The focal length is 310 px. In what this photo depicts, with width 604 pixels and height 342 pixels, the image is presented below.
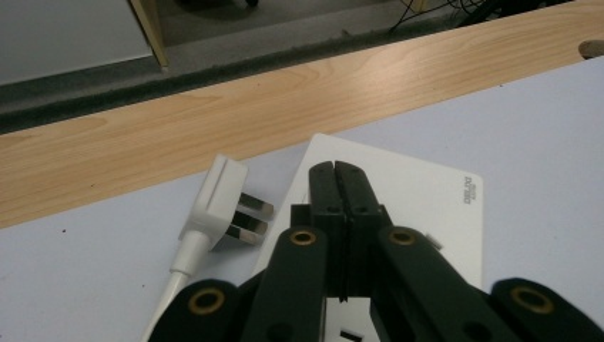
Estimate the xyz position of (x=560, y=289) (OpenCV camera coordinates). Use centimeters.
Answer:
(11.9, 5.5, 14.0)

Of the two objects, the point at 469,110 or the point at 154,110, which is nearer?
the point at 469,110

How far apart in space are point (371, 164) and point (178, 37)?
57.21 inches

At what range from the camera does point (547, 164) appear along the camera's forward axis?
0.181 m

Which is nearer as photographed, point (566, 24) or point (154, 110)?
point (154, 110)

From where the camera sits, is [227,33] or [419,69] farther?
[227,33]

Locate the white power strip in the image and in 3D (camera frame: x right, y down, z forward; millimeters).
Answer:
(419, 193), at (54, 10, 141)

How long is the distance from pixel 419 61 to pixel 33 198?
1.005ft

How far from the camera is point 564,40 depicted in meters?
0.292

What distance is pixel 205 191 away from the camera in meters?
0.128

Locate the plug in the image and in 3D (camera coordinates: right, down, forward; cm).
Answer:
[227, 207], at (-3.1, 1.5, 12.9)

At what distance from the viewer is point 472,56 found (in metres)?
0.277

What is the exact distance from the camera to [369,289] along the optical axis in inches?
3.07

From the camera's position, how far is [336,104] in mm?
241

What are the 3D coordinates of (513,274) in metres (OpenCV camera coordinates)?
(0.100, 0.049, 0.144)

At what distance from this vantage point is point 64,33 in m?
1.023

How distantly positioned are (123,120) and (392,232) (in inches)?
8.97

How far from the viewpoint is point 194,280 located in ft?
0.471

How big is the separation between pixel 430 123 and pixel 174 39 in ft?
4.667
